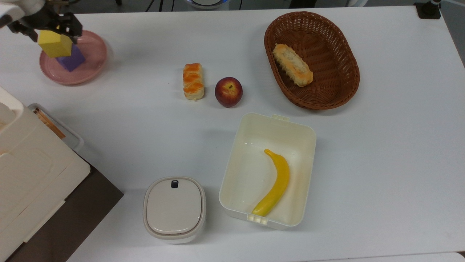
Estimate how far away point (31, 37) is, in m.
0.759
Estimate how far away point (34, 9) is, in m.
0.612
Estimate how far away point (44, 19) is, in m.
0.660
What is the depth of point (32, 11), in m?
0.614
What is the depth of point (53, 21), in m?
0.692
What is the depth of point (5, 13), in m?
0.582
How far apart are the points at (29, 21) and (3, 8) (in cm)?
6.8
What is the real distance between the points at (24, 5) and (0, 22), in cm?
5.3
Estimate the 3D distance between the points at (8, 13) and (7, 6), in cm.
1.4
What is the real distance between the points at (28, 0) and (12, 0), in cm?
2.6
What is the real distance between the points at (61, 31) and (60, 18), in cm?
3.5
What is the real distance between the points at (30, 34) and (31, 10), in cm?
16.7
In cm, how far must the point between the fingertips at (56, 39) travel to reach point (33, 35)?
4.8
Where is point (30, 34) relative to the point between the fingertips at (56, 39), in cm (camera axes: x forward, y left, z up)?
-3.8, 3.8, -0.1
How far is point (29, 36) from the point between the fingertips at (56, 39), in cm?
5.6
